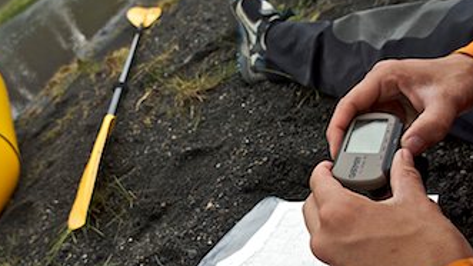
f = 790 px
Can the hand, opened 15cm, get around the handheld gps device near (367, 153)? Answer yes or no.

yes

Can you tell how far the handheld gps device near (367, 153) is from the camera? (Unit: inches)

approximately 38.5in

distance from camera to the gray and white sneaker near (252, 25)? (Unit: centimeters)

approximately 162.2cm

